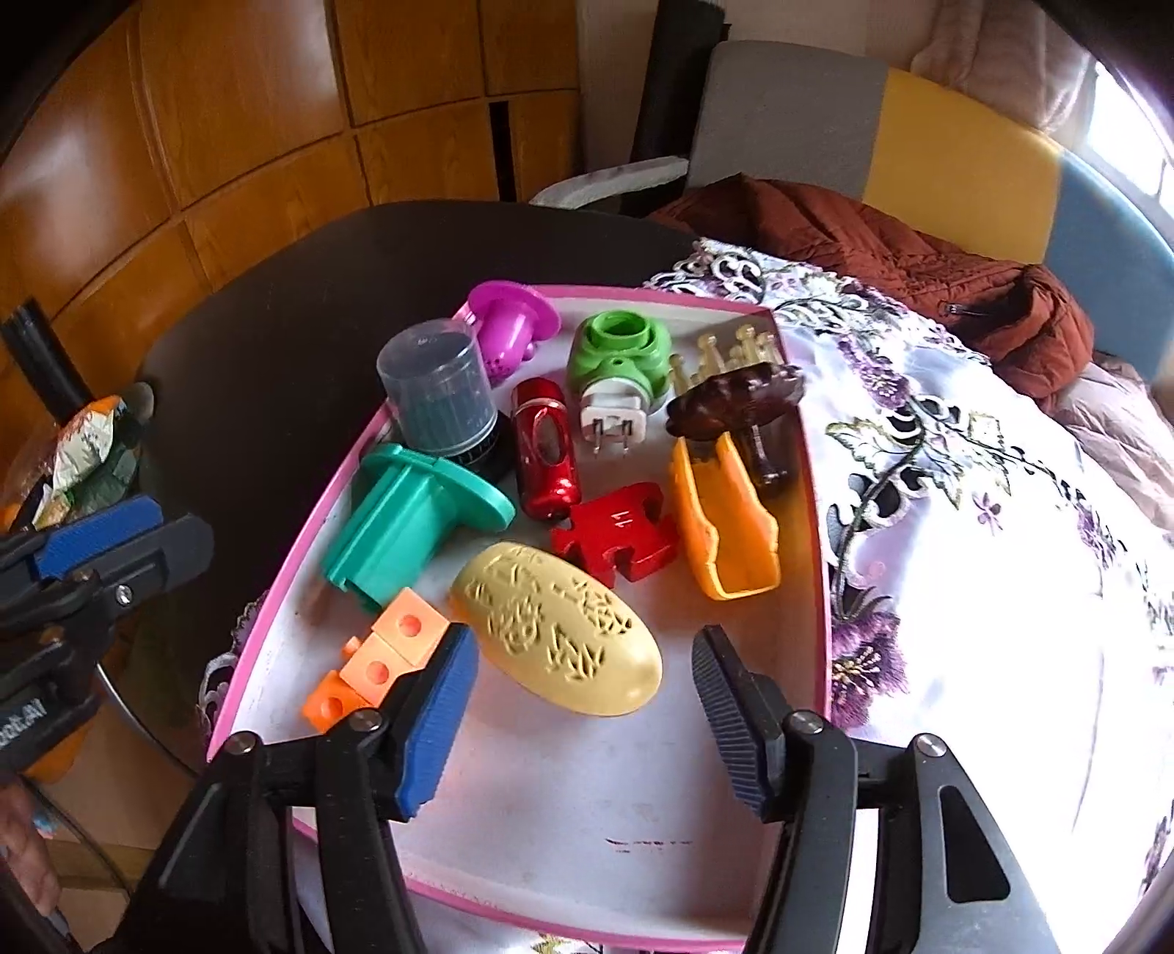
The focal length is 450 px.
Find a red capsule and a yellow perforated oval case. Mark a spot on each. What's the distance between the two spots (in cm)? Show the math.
Red capsule: at (547, 459), depth ≈ 17.8 cm
Yellow perforated oval case: at (558, 639), depth ≈ 12.7 cm
Offset in the image plane ≈ 5.8 cm
Depth offset = 17.8 − 12.7 = 5.1 cm
Straight-line distance = √(offset in the image plane² + depth offset²) = √(5.8² + 5.1²) = 7.7 cm
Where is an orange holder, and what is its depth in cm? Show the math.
Location: (727, 514)
Edge pixels: (677, 527), (761, 505)
Size in the image = √((761 − 677)² + (527 − 505)²) = 87 px
Physical size ≈ 3.2 cm
Distance = focal length × physical size ÷ size in the image = 450 × 3.2 ÷ 87 = 16.6 cm
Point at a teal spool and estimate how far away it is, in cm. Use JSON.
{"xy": [404, 522], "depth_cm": 15.2}
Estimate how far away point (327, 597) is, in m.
0.165
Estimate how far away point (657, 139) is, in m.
0.781
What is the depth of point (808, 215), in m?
0.504
